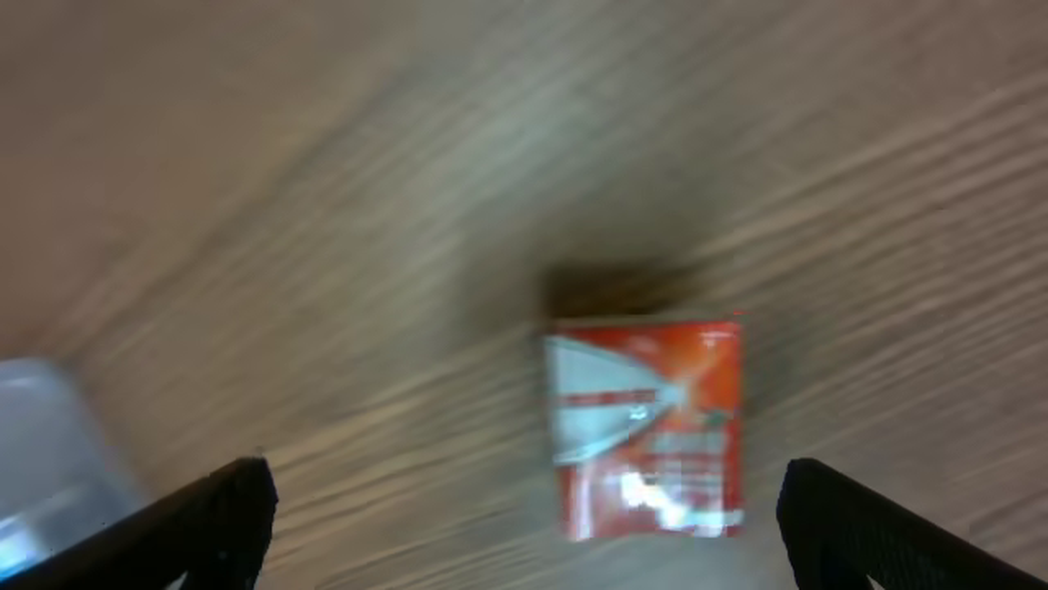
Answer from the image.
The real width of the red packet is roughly 72 mm.
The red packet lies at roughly 206 mm from the camera.
